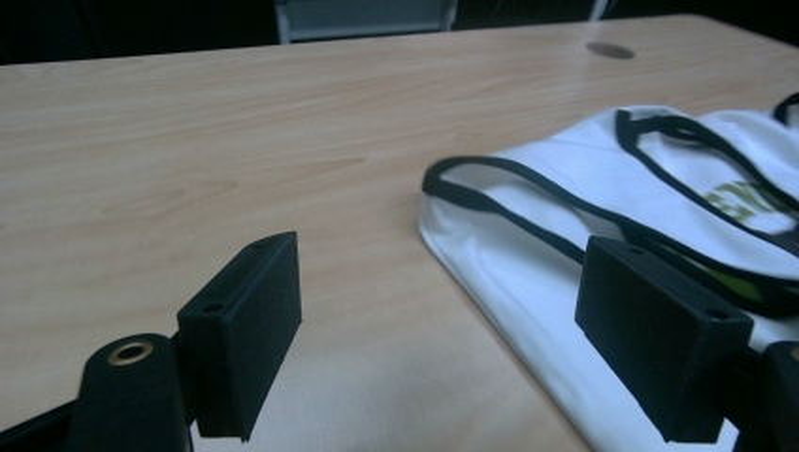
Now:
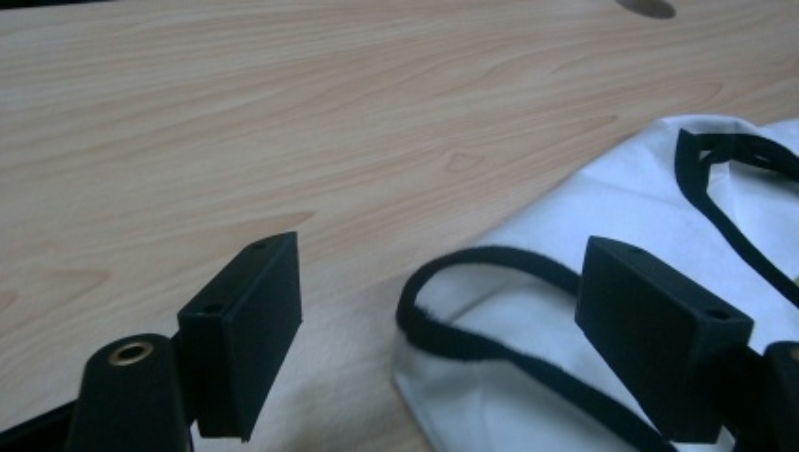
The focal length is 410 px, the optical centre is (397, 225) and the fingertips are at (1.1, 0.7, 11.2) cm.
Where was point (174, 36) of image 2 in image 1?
[262, 68]
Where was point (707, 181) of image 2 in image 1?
[639, 140]
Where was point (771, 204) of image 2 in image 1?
[696, 161]
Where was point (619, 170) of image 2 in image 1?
[576, 135]
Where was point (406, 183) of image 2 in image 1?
[426, 146]
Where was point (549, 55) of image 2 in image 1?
[532, 79]
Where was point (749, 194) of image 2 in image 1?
[677, 156]
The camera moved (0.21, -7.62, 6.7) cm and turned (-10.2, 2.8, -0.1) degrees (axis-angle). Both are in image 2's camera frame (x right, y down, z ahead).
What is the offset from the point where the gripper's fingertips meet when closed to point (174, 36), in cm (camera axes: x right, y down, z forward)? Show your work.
Match in image 1: (262, 68)
Lens distortion: small
Corrected for the turn = (262, 68) rotated by (10.2, -2.8, 0.1) degrees = (226, -27)
Parallax in y = -27 − 36 = -63 px
Pixels from centre = -27 − 225 = -252 px
Depth = (focal length × move down − pixels from centre × move ahead) ÷ parallax = (410 × (-7.62) − (-252) × 6.7) ÷ (-63) = (-3124.2 − (-1688.4)) ÷ (-63) = -1435.8 ÷ (-63) = 22.8 cm
Right of the camera ≈ -12.6 cm
Down from the camera ≈ -10.6 cm
Offset = (right, down, depth) − fingertips = (-12.6, -10.6, 22.8) − (1.1, 0.7, 11.2) = (-13.7, -11.3, 11.6) cm
Between the fingers? no
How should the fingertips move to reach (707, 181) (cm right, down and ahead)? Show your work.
Match in image 1: (639, 140)
Lens distortion: small
Corrected for the turn = (639, 140) rotated by (10.2, -2.8, 0.1) degrees = (625, 64)
Parallax in y = 64 − 181 = -117 px
Pixels from centre = 64 − 225 = -161 px
Depth = (focal length × move down − pixels from centre × move ahead) ÷ parallax = (410 × (-7.62) − (-161) × 6.7) ÷ (-117) = (-3124.2 − (-1078.7)) ÷ (-117) = -2045.5 ÷ (-117) = 17.5 cm
Right of the camera = (x − centre x) × depth ÷ focal length = (707 − 397) × 17.5 ÷ 410 = 13.2 cm
Down from the camera = (y − centre y) × depth ÷ focal length = (181 − 225) × 17.5 ÷ 410 = -1.9 cm
Offset = (right, down, depth) − fingertips = (13.2, -1.9, 17.5) − (1.1, 0.7, 11.2) = (12.1, -2.6, 6.3) cm
Between the fingers? no
